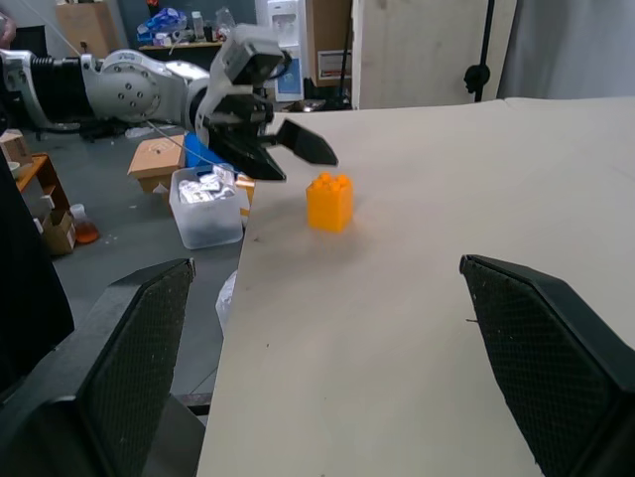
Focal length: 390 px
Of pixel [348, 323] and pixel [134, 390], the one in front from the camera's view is pixel [134, 390].
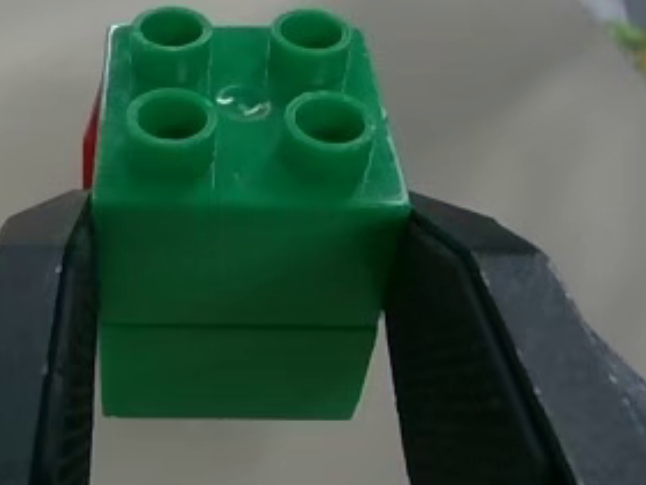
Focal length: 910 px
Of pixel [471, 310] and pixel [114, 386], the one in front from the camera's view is pixel [471, 310].
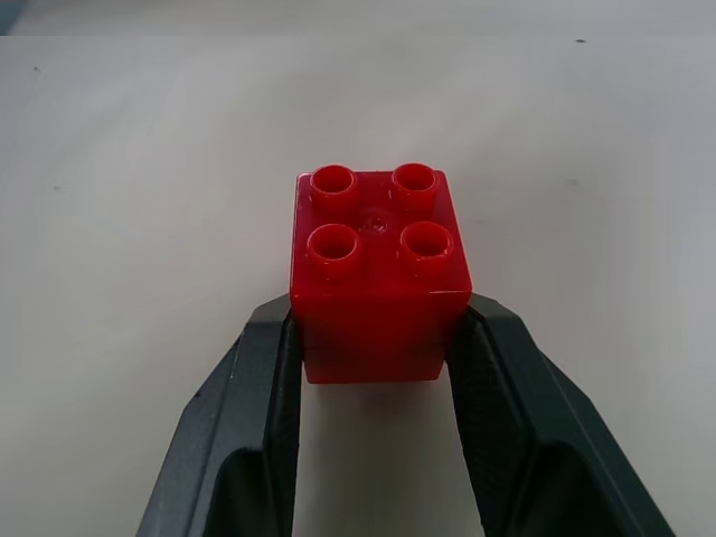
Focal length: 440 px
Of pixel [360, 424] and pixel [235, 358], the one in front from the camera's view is pixel [235, 358].
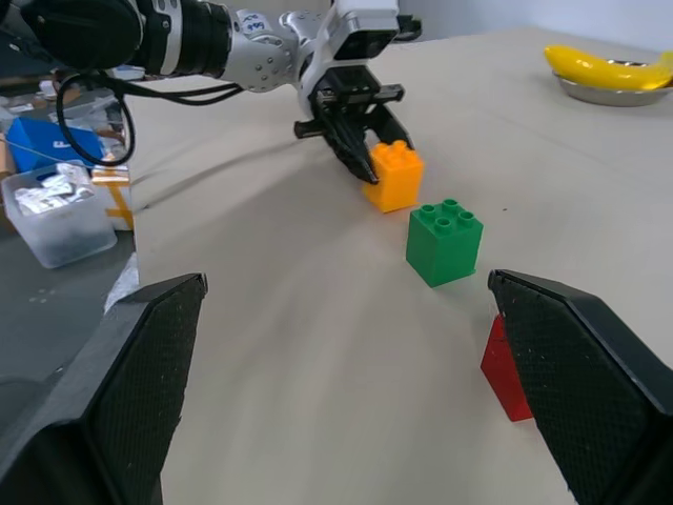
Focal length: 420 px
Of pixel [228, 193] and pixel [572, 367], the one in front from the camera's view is pixel [572, 367].
